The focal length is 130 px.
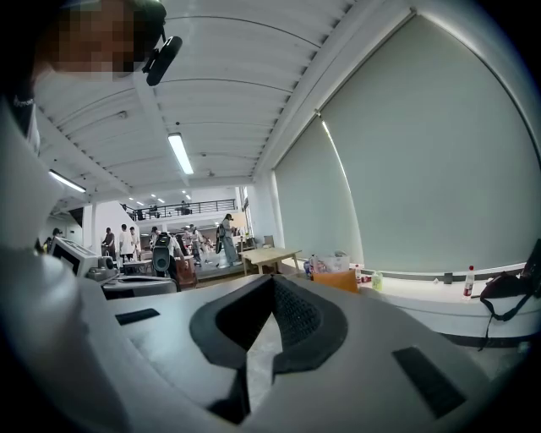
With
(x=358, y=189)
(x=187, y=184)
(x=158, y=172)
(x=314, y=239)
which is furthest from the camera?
(x=187, y=184)

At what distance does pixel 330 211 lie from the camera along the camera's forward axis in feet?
5.236

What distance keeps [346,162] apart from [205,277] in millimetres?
3723

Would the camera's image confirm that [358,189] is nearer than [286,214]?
Yes

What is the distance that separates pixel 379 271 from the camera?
0.874m

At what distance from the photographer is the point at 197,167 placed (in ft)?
9.212

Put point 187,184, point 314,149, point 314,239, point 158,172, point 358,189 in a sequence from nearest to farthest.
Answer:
point 358,189, point 314,149, point 314,239, point 158,172, point 187,184

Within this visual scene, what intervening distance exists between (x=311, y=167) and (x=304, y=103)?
915 millimetres

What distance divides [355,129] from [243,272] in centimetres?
360.0

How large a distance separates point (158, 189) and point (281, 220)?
11.366ft

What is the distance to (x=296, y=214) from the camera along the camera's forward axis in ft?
7.648

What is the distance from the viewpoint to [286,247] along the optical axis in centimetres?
279.4

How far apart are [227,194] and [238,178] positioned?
1797 mm

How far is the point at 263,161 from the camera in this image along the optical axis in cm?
286.4

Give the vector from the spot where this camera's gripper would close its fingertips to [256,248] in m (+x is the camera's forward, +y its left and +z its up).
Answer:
(3.680, 0.408, -1.056)

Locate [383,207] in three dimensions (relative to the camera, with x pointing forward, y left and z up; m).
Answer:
(0.936, -1.012, 0.035)

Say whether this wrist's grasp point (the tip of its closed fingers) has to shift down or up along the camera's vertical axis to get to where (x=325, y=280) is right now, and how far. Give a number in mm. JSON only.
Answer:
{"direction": "down", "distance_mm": 524}

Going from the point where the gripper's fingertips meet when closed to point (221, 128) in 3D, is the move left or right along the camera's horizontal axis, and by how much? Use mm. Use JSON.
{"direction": "left", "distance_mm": 799}

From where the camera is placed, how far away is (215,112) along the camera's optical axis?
4.903 ft

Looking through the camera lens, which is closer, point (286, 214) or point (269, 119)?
point (269, 119)

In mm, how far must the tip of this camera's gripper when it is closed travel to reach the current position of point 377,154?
1384

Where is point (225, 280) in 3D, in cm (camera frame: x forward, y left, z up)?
(281.1, 109.1, -167.0)

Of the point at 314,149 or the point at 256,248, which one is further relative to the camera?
the point at 256,248

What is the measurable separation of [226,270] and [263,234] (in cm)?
143.7

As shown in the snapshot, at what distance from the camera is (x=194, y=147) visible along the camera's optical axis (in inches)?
82.80

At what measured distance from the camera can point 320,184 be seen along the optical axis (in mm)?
1695

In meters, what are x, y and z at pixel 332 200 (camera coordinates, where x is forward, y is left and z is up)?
(1.540, -0.792, 0.146)
